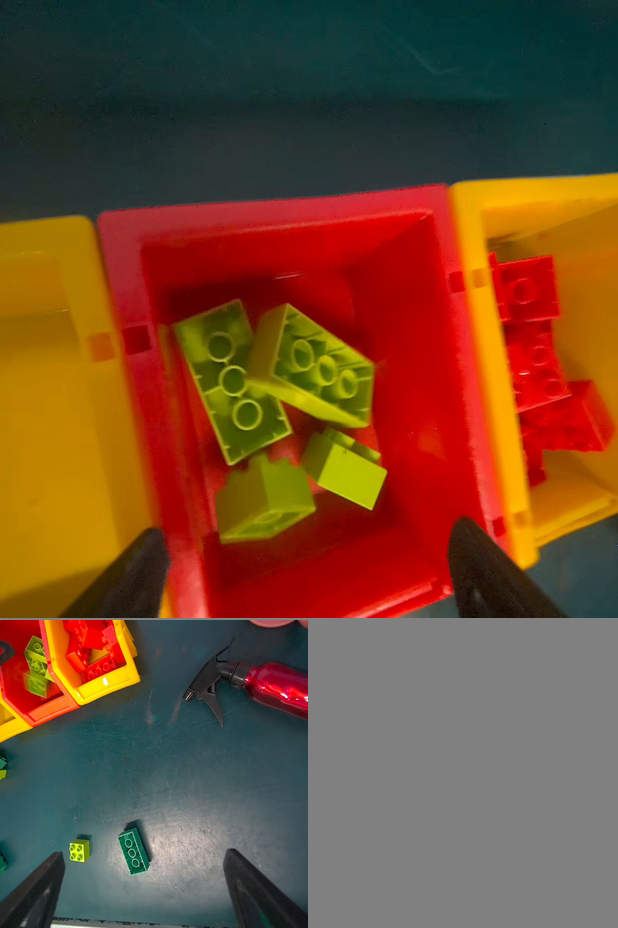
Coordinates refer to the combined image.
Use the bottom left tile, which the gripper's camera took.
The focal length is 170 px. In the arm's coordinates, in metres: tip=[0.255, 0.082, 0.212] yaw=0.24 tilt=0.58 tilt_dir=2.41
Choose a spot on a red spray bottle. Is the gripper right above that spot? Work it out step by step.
Red spray bottle: at (303, 694)
Spot straight below the gripper: (178, 795)
Offset right in the image ≈ 0.146 m
Offset up in the image ≈ 0.121 m
Image right, in the arm's axes = (cos(yaw), sin(yaw)) = (cos(0.24), sin(0.24)) = (0.971, 0.238)
Image up, in the arm's axes = (-sin(yaw), cos(yaw)) = (-0.238, 0.971)
Move = offset right * image right + offset up * image up = 0.146 * (0.971, 0.238) + 0.121 * (-0.238, 0.971) = (0.113, 0.152) m
Goal = tip + move = (0.255, 0.082) + (0.113, 0.152) = (0.368, 0.234) m
Length of the move = sqrt(0.113^2 + 0.152^2) = 0.189 m
Lined up (within 0.02 m)? 0.189 >= 0.02, so no
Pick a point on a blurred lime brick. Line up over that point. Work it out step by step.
Blurred lime brick: at (35, 685)
Spot straight below the gripper: (178, 795)
Offset right in the image ≈ -0.270 m
Offset up in the image ≈ 0.195 m
Image right, in the arm's axes = (cos(yaw), sin(yaw)) = (cos(0.24), sin(0.24)) = (0.971, 0.238)
Image up, in the arm's axes = (-sin(yaw), cos(yaw)) = (-0.238, 0.971)
Move = offset right * image right + offset up * image up = -0.270 * (0.971, 0.238) + 0.195 * (-0.238, 0.971) = (-0.309, 0.125) m
Goal = tip + move = (0.255, 0.082) + (-0.309, 0.125) = (-0.054, 0.207) m
Length of the move = sqrt((-0.309)^2 + 0.125^2) = 0.333 m
Lined up to begin with (within 0.02 m)? 0.333 >= 0.02, so no
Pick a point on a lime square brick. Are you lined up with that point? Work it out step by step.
Lime square brick: at (79, 850)
Spot straight below the gripper: (178, 795)
Offset right in the image ≈ -0.182 m
Offset up in the image ≈ -0.105 m
Image right, in the arm's axes = (cos(yaw), sin(yaw)) = (cos(0.24), sin(0.24)) = (0.971, 0.238)
Image up, in the arm's axes = (-sin(yaw), cos(yaw)) = (-0.238, 0.971)
Move = offset right * image right + offset up * image up = -0.182 * (0.971, 0.238) + (-0.105) * (-0.238, 0.971) = (-0.152, -0.145) m
Goal = tip + move = (0.255, 0.082) + (-0.152, -0.145) = (0.103, -0.063) m
Length of the move = sqrt((-0.152)^2 + (-0.145)^2) = 0.210 m
Lined up (within 0.02 m)? 0.210 >= 0.02, so no
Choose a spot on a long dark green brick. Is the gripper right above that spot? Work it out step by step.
Long dark green brick: at (132, 854)
Spot straight below the gripper: (178, 795)
Offset right in the image ≈ -0.074 m
Offset up in the image ≈ -0.096 m
Image right, in the arm's axes = (cos(yaw), sin(yaw)) = (cos(0.24), sin(0.24)) = (0.971, 0.238)
Image up, in the arm's axes = (-sin(yaw), cos(yaw)) = (-0.238, 0.971)
Move = offset right * image right + offset up * image up = -0.074 * (0.971, 0.238) + (-0.096) * (-0.238, 0.971) = (-0.049, -0.111) m
Goal = tip + move = (0.255, 0.082) + (-0.049, -0.111) = (0.206, -0.029) m
Length of the move = sqrt((-0.049)^2 + (-0.111)^2) = 0.121 m
Lined up (within 0.02 m)? 0.121 >= 0.02, so no
